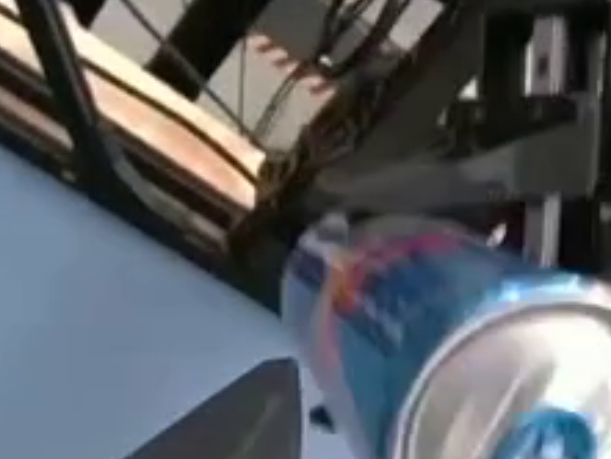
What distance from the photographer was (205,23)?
3.559ft

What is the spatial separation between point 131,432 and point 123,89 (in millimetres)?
317

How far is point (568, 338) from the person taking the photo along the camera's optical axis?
0.138 m

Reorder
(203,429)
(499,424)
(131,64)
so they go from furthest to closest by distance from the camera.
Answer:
(131,64)
(499,424)
(203,429)

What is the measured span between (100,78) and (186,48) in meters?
0.331

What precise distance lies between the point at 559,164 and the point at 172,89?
635mm

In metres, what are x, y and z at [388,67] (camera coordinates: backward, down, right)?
(-0.703, -0.127, 0.067)

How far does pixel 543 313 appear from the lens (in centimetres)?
13.7

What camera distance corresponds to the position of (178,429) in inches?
3.39

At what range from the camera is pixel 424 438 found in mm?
138

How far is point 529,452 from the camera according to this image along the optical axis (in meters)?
0.138

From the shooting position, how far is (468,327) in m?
0.135

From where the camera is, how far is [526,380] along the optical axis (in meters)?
0.138

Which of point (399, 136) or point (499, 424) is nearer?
point (499, 424)

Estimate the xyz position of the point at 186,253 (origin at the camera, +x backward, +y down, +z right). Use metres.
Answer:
(-0.746, 0.019, -0.092)

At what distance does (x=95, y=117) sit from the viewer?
27.16 inches

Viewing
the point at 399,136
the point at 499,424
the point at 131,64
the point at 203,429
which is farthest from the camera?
the point at 131,64

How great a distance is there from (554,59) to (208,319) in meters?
0.482

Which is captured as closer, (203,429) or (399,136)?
(203,429)

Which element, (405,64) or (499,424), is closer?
(499,424)

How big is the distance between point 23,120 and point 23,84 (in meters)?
0.032

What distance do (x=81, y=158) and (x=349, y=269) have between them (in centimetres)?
54.8

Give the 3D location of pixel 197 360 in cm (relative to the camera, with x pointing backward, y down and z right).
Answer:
(-69.1, 9.9, -7.8)
